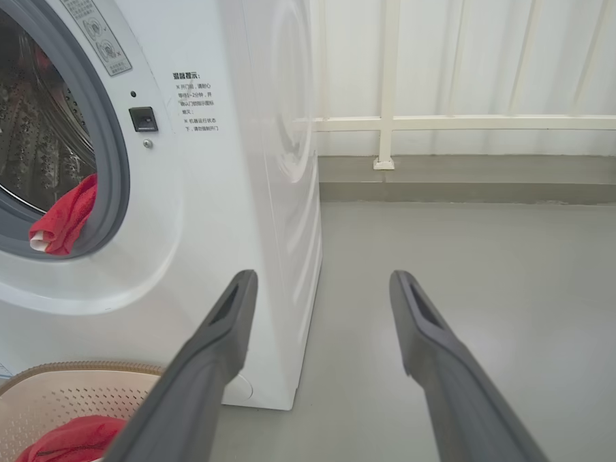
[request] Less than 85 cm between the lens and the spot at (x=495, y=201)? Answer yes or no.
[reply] no
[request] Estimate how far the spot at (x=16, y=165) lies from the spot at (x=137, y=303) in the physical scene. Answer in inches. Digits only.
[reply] 16.7
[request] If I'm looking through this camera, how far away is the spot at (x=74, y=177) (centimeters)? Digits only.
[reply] 72.8
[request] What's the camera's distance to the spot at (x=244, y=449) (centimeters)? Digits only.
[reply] 50.3
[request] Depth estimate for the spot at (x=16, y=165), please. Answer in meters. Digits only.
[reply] 0.617
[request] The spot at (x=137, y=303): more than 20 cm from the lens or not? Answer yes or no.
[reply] yes
